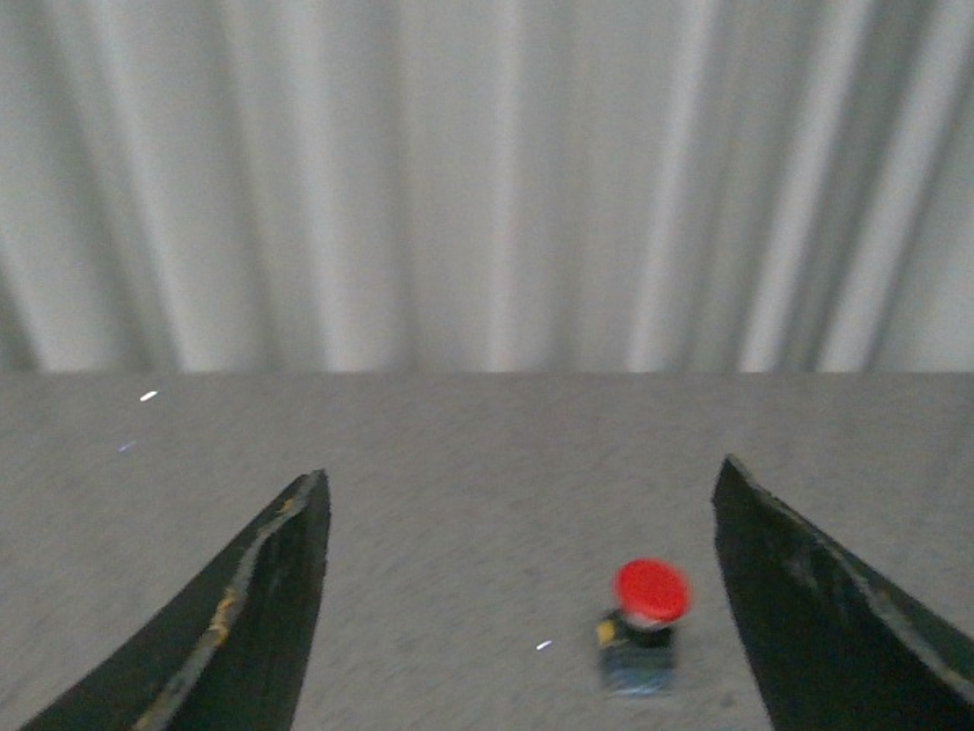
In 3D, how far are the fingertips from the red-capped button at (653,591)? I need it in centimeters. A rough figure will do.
About 27 centimeters from the red-capped button at (653,591).

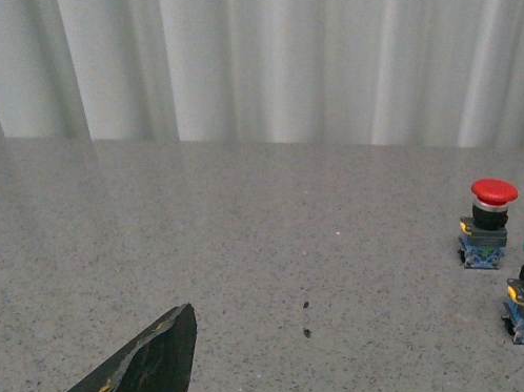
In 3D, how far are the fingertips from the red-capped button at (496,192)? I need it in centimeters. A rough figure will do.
About 29 centimeters from the red-capped button at (496,192).

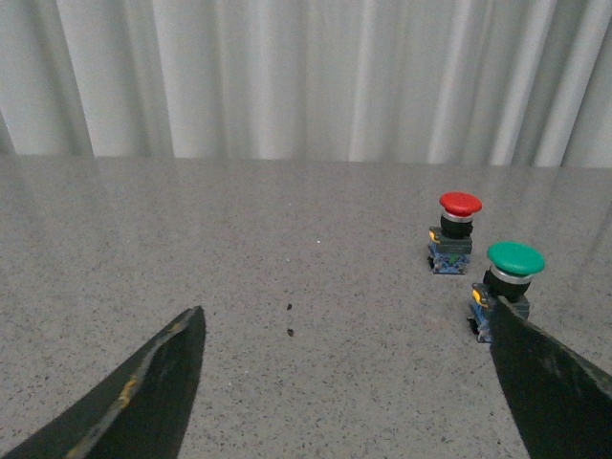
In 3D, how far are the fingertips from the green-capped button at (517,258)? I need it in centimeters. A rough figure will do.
About 22 centimeters from the green-capped button at (517,258).

